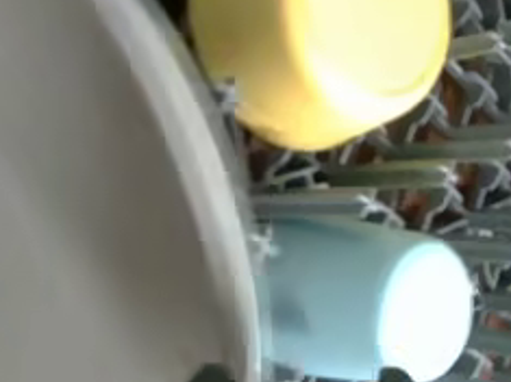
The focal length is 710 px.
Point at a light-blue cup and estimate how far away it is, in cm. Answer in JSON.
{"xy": [370, 304], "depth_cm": 26.2}
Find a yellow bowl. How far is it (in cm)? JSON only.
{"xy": [318, 11], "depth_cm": 26.2}
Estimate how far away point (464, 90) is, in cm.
45.6
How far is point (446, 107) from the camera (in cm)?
44.8
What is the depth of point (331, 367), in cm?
28.1
